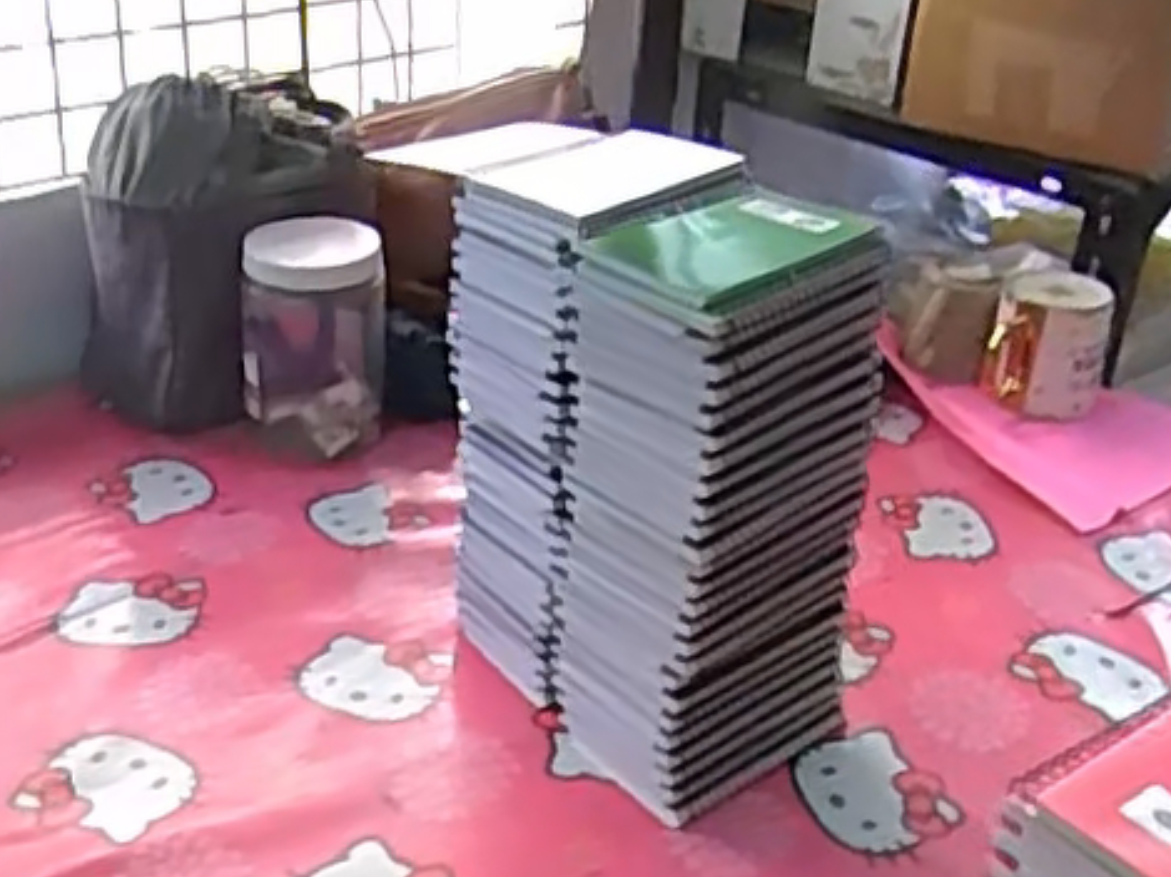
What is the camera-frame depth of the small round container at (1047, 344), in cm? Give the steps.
Edge pixels: (1061, 268), (1033, 419)
Physical span across the view ≈ 11.9 cm
Span in the image = √((1061 - 1033)² + (419 - 268)²) = 154 px
Focal length ≈ 1410 px
Distance from the camera = focal length × physical span / span in the image = 1410 × 11.9 / 154 = 109.0 cm
